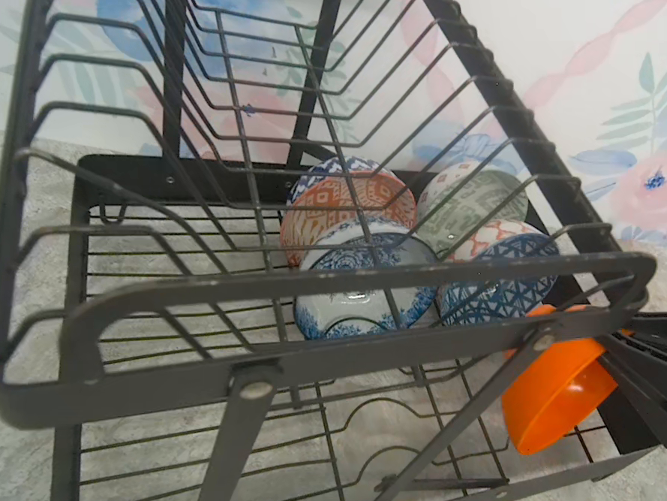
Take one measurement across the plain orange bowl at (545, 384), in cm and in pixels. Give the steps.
Physical span ≈ 7.9 cm
Edges: (511, 438), (602, 347)
Span in pixels = √((602 − 511)² + (438 − 347)²) = 129 px
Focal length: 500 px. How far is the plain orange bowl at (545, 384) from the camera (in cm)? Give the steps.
Depth = focal length × physical span ÷ span in pixels = 500 × 7.9 ÷ 129 = 30.6 cm
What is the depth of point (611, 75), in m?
0.518
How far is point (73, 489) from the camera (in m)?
0.271
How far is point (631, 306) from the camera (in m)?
0.188
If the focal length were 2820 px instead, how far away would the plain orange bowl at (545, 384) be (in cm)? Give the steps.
Depth = focal length × physical span ÷ span in pixels = 2820 × 7.9 ÷ 129 = 172.7 cm
